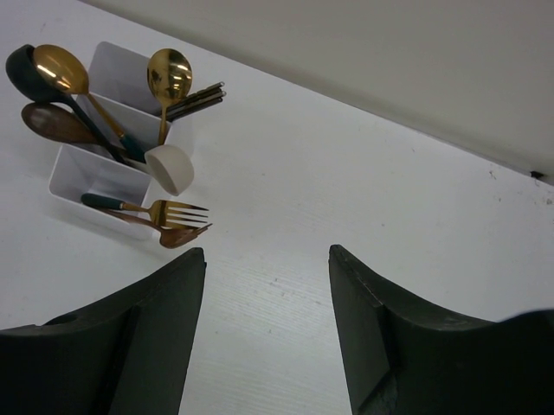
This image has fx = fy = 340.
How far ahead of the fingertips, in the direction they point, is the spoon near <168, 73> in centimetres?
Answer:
About 19.6 centimetres
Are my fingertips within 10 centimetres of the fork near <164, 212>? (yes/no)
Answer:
No
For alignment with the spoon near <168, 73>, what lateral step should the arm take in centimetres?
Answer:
Left by 8.8 centimetres
